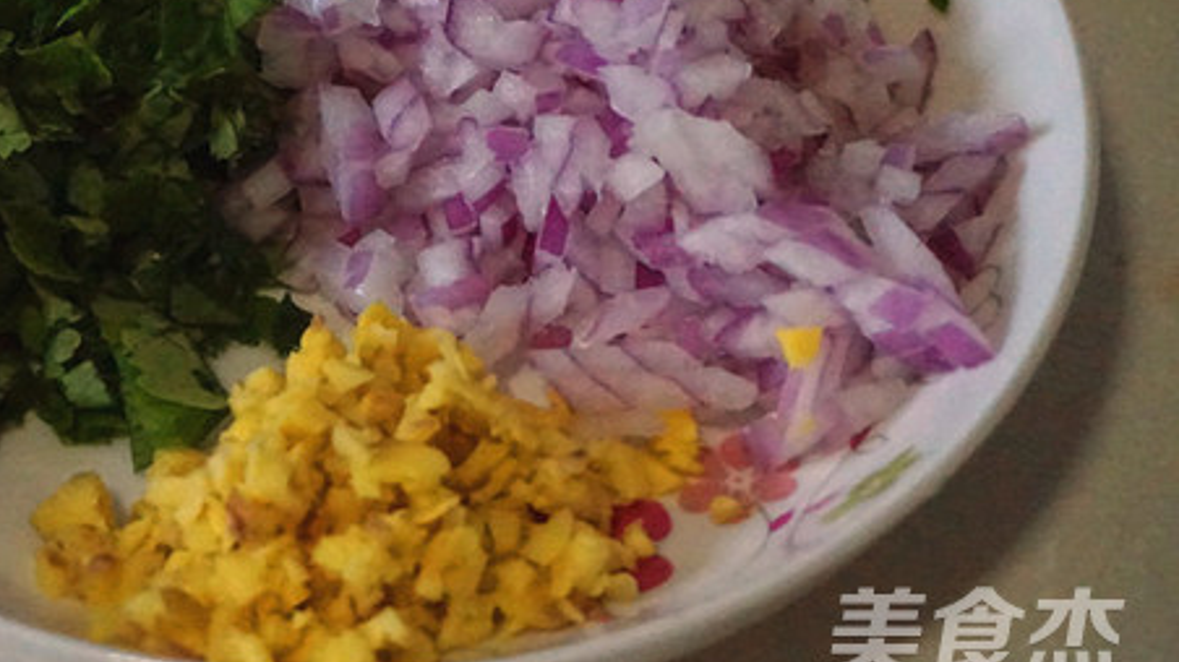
What's the 3D distance the chopped red onion seen at (616, 95) to the yellow minced ginger pile seen at (363, 517)? Answer in cm.
Roughly 7.3 centimetres.
The chopped red onion is how far from the camera? Answer in cm.
Roughly 30.0 centimetres.
Depth estimate for the yellow minced ginger pile, please. Answer in cm.
Roughly 26.4 centimetres.
